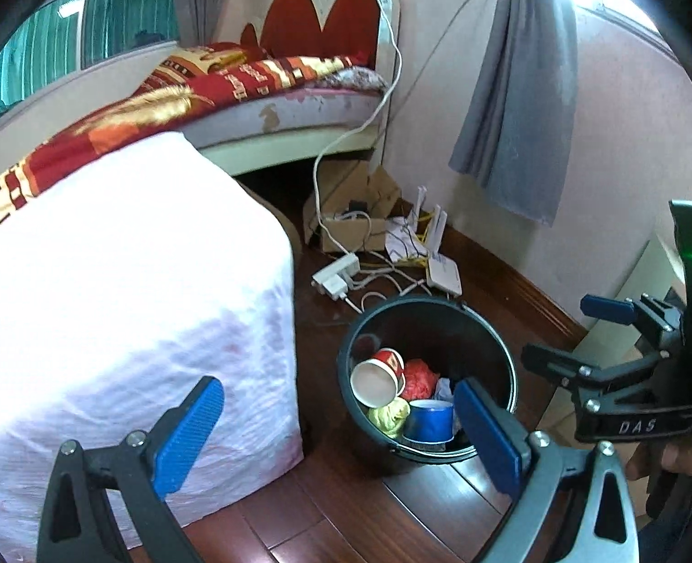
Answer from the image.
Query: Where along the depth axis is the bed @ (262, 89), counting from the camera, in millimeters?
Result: ~557 mm
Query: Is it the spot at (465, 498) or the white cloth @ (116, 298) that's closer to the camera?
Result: the white cloth @ (116, 298)
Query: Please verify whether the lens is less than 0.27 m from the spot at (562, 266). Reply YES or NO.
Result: NO
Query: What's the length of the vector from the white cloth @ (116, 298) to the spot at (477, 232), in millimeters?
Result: ~933 mm
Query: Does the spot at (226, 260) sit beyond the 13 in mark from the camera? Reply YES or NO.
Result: NO
